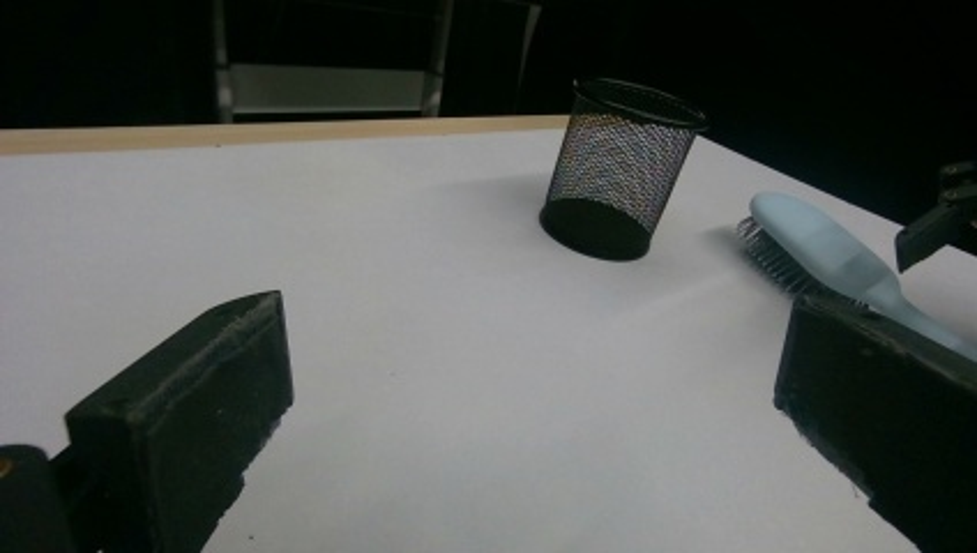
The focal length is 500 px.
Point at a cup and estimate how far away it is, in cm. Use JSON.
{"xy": [632, 130], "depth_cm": 29.3}
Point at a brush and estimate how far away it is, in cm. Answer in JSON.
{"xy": [805, 250], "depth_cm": 34.0}
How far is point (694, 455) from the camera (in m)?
0.216
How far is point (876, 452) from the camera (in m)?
0.069
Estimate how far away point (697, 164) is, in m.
0.567
